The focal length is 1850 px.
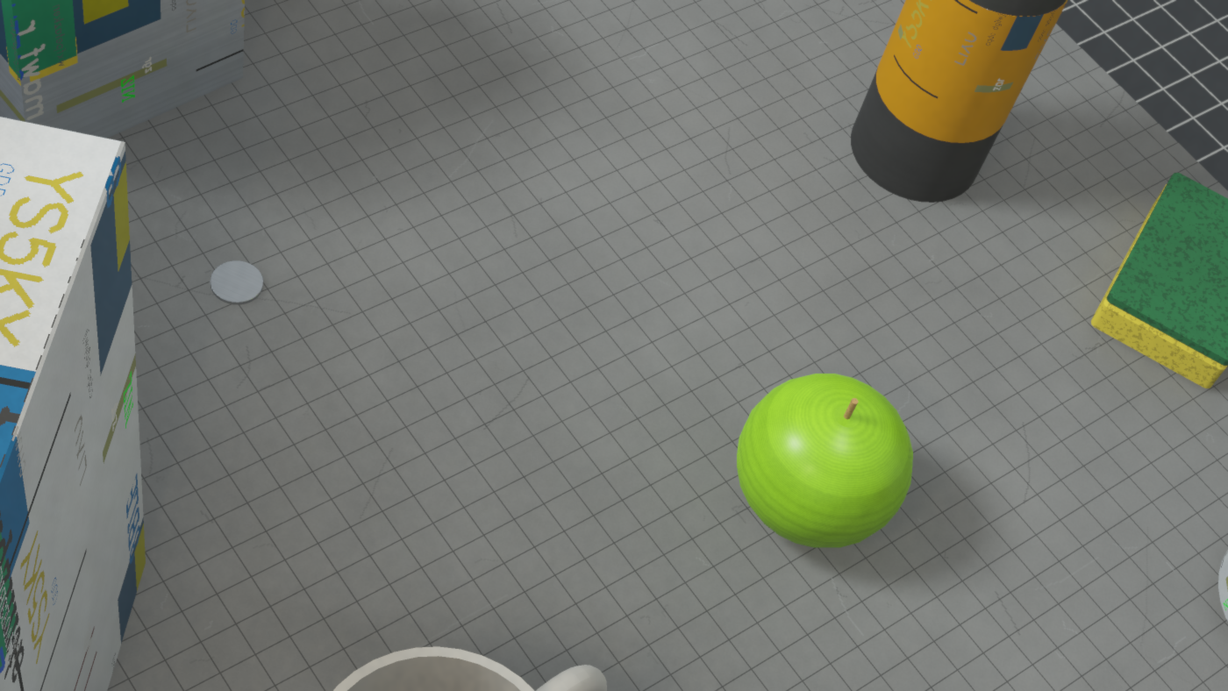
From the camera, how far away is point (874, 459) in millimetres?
665

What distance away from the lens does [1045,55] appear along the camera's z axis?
891 millimetres

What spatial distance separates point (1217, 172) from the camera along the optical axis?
6.895 ft

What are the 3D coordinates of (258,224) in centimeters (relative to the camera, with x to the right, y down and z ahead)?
(-14.4, -4.9, 74.7)

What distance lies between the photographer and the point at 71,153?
0.47 meters

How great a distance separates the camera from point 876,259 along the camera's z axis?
0.80 m

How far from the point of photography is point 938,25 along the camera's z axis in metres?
0.75

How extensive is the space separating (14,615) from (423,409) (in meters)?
0.27

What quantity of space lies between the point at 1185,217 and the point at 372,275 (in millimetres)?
355

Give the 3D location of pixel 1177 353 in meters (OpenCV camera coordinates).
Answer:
(0.237, 0.004, 0.779)

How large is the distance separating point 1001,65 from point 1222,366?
158 mm

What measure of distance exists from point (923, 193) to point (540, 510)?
9.52 inches

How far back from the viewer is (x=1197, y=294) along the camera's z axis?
30.90 inches

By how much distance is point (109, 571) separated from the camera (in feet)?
1.90

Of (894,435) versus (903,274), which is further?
(903,274)

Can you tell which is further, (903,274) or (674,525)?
(903,274)

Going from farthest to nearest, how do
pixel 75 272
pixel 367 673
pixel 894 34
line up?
pixel 894 34 → pixel 367 673 → pixel 75 272

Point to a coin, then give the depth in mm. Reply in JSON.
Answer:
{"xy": [237, 282], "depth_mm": 726}
